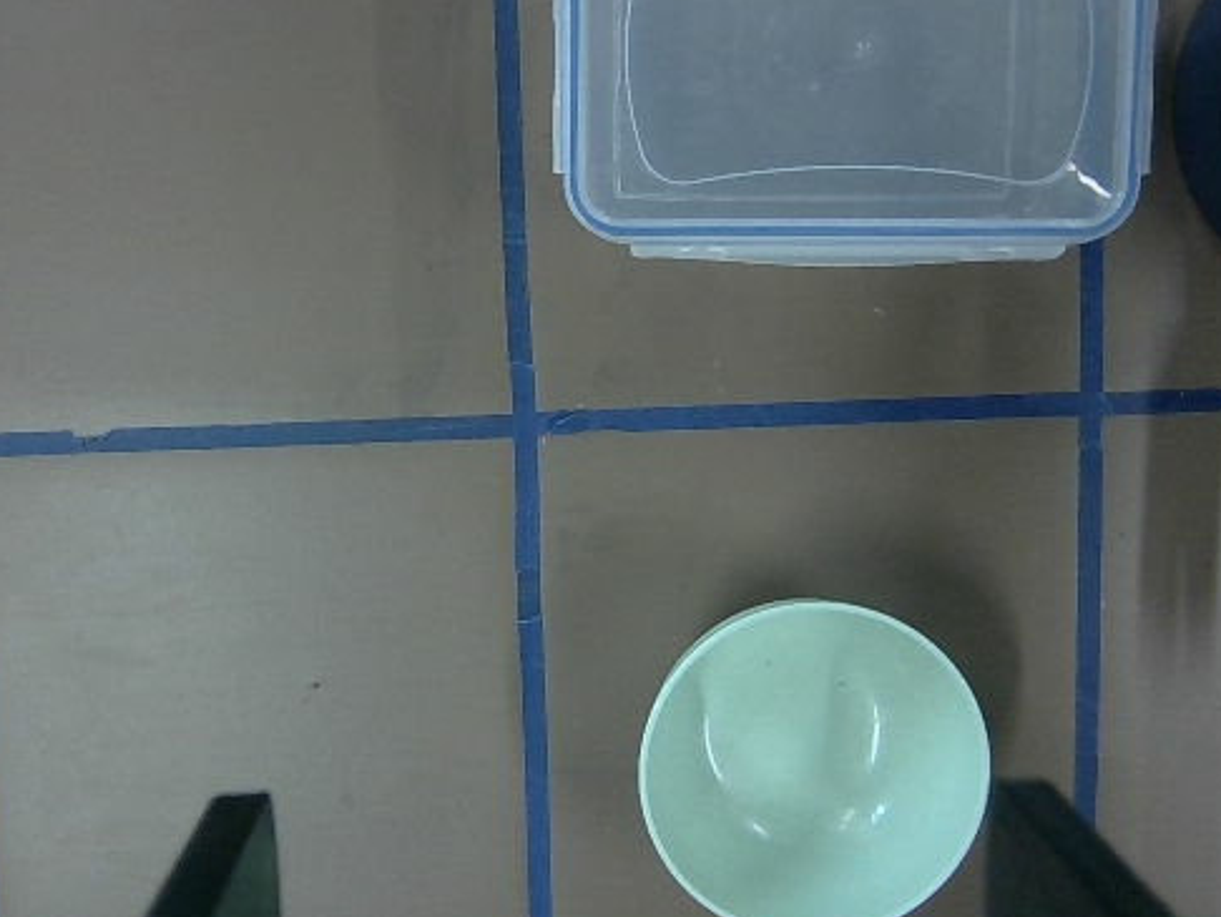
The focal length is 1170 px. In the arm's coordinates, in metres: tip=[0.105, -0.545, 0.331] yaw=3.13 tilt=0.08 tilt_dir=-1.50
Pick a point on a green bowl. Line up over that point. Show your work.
Green bowl: at (815, 757)
Going straight down, the gripper lands at: (575, 505)
Error right in the picture ≈ 0.099 m
Error up in the picture ≈ -0.110 m
Picture right, in the arm's axes = (cos(yaw), sin(yaw)) = (cos(3.13), sin(3.13)) = (-1.000, 0.012)
Picture up, in the arm's axes = (-sin(yaw), cos(yaw)) = (-0.012, -1.000)
Move = error right × picture right + error up × picture up = 0.099 × (-1.000, 0.012) + (-0.110) × (-0.012, -1.000) = (-0.098, 0.111) m
Target = tip + move = (0.105, -0.545) + (-0.098, 0.111) = (0.007, -0.434) m
Length of the move = √((-0.098)² + 0.111²) = 0.148 m
Lined up before moving (within 0.02 m)? 0.148 ≥ 0.02, so no
